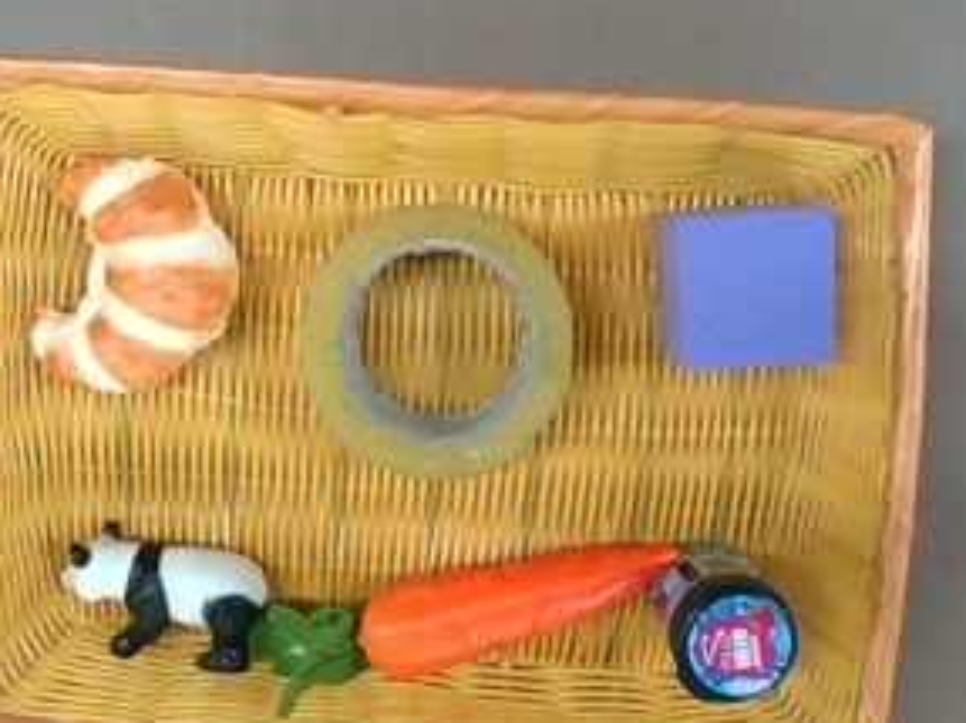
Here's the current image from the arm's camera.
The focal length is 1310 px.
Question: Which is narrower in reality: the tape near (x=412, y=442) or the basket near (x=779, y=462)?
Answer: The tape.

Question: Horizontally in the photo, is the path from the croissant near (x=159, y=294) to the basket near (x=779, y=462) to the right or to the left?
Answer: Right.

Question: Across the image, toward the tape near (x=412, y=442), which way does the basket near (x=779, y=462) need to go? Left or right?
Answer: Left.

Question: Looking at the frame, which way is the tape near (x=412, y=442) from the croissant near (x=159, y=294), up or down?
Answer: Down.

Question: Up or down in the image: which way must the croissant near (x=159, y=294) move to reach the basket near (x=779, y=462)?
Answer: Down.

